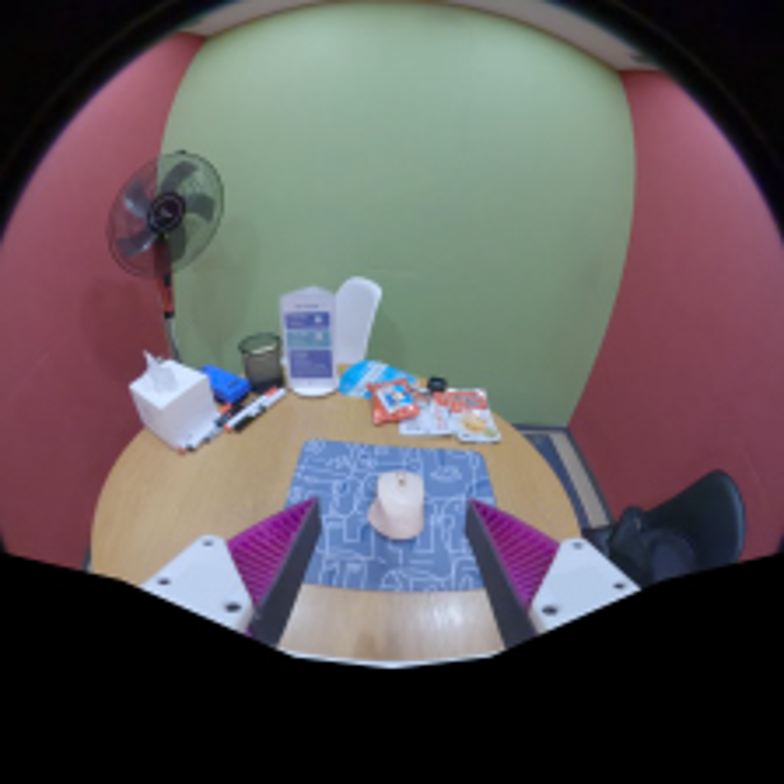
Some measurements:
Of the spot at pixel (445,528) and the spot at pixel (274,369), the spot at pixel (274,369) is higher.
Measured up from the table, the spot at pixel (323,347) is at 9.8 cm.
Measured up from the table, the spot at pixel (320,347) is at 9.8 cm.
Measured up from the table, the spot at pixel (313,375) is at 4.0 cm.
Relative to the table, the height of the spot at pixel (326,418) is 0.0 cm.
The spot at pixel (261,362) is 6.5 cm above the table.
